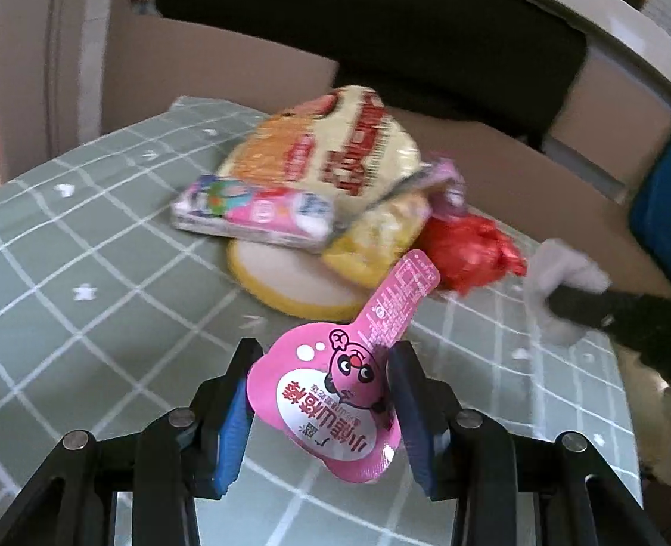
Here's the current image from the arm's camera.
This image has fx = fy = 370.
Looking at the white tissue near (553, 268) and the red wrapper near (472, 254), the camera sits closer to the white tissue.
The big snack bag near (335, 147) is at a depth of 285 millimetres.
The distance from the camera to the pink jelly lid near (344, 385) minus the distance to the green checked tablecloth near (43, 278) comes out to -64 millimetres.
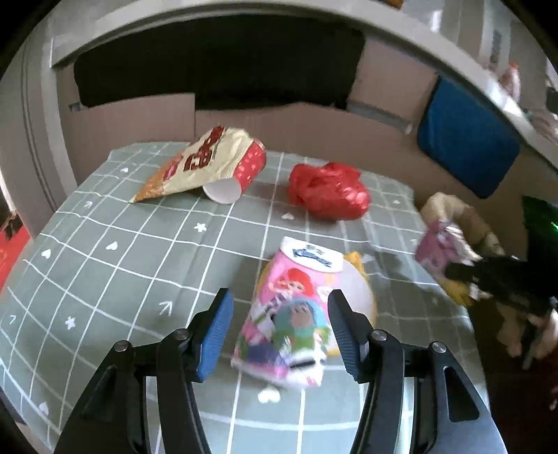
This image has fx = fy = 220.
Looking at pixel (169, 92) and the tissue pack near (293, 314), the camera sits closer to the tissue pack near (293, 314).
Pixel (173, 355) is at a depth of 60 millimetres.
